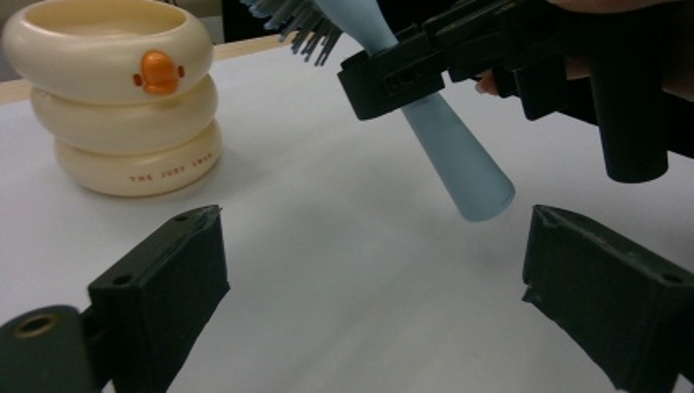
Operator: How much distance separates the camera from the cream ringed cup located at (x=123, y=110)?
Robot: Approx. 19.9 cm
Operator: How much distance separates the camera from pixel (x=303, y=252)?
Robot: Approx. 22.1 cm
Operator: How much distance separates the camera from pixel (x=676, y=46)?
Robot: Approx. 14.3 cm
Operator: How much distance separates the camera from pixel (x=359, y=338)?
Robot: Approx. 18.3 cm
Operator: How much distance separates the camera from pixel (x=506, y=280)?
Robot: Approx. 22.4 cm
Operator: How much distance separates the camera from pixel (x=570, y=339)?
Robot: Approx. 19.7 cm
